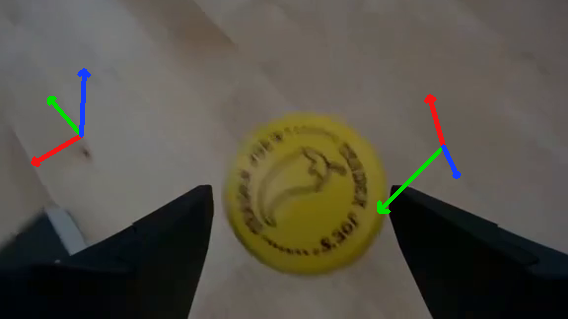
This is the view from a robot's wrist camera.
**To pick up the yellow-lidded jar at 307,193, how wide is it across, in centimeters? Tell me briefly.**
Something like 4.5 cm.

